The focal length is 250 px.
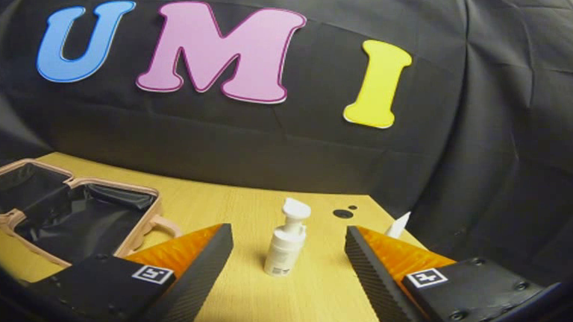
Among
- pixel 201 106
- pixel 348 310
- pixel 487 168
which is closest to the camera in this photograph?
pixel 348 310

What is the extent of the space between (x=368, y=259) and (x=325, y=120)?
0.521 meters

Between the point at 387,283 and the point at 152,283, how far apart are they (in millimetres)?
91

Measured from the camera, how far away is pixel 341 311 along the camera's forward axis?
0.268m

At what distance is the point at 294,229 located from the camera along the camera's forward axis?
0.301 metres

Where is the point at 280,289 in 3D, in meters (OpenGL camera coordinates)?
(-0.009, -0.221, -0.306)

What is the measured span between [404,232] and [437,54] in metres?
0.628

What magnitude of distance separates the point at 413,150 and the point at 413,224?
355mm

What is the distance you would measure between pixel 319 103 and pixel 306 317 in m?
0.515

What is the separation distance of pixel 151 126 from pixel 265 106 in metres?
0.299

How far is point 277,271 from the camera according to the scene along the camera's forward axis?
33.0cm

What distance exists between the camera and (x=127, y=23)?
389 mm

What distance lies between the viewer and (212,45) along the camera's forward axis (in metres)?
0.461

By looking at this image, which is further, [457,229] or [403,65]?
[457,229]

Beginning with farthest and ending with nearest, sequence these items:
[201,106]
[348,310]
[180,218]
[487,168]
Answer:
[487,168] → [201,106] → [180,218] → [348,310]

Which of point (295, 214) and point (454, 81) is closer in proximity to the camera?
point (295, 214)

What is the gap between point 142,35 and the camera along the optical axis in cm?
41.4

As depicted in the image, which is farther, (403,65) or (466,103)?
(466,103)

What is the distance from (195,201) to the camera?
1.706ft

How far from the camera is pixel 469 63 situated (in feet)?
1.955

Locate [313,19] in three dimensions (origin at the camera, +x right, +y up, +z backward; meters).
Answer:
(0.067, 0.394, -0.477)

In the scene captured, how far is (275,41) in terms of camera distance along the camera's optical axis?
0.484 metres

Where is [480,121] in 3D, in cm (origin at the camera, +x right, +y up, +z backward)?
(67.7, 13.8, -60.5)
